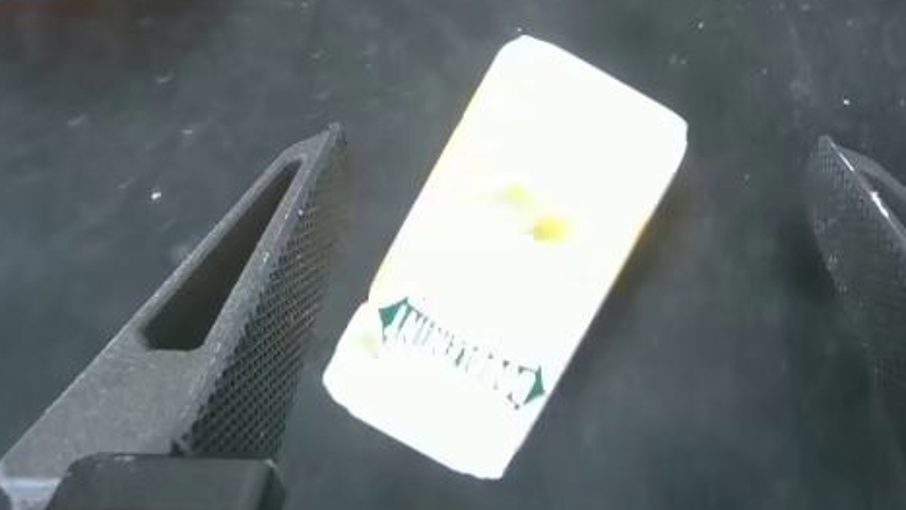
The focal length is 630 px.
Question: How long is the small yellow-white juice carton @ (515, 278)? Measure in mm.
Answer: 80 mm

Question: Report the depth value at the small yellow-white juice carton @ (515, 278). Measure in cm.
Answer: 12.0 cm

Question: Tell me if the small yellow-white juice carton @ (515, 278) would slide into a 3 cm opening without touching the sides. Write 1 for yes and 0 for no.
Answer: 0

